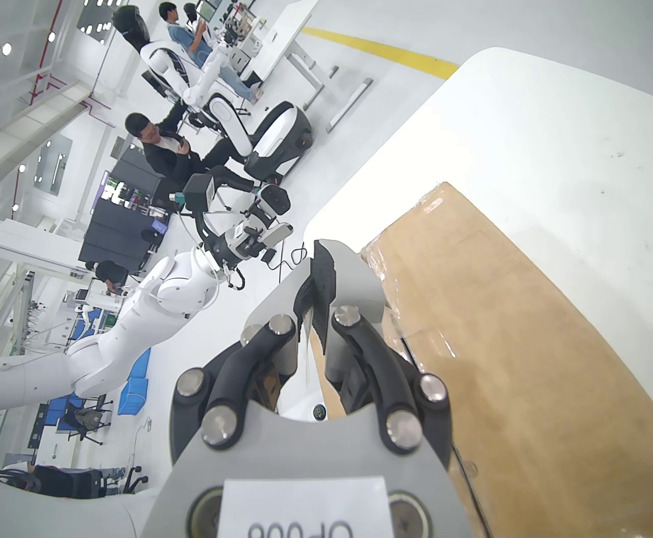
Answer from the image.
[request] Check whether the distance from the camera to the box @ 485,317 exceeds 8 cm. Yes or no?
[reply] Yes
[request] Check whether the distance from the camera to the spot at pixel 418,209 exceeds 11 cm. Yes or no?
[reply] Yes
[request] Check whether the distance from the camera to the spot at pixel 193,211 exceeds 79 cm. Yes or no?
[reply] No
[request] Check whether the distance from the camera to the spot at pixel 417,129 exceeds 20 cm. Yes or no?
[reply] Yes
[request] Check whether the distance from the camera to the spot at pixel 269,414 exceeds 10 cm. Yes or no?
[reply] No
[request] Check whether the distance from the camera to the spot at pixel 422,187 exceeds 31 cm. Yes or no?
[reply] Yes
